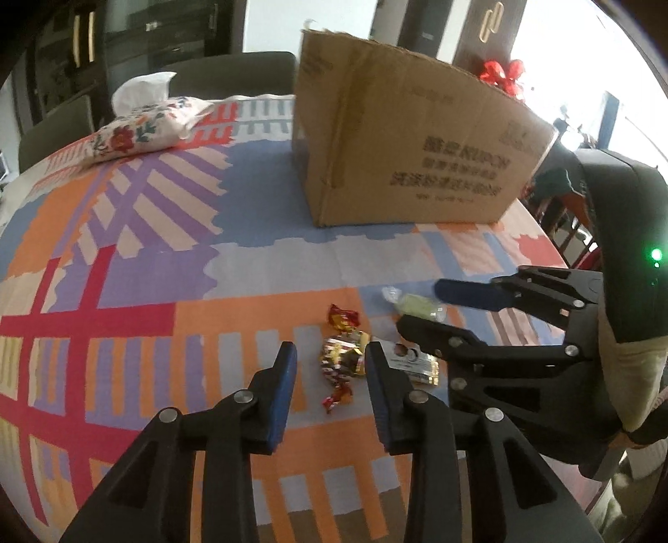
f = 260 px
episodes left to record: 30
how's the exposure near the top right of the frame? overexposed, blown out white
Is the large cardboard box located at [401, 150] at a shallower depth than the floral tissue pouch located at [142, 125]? yes
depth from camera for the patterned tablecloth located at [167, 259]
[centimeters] 17.0cm
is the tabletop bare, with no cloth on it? no, it's covered
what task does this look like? Looks like grippers are being used to pick up small wrapped items from a table.
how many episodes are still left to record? 30 episodes
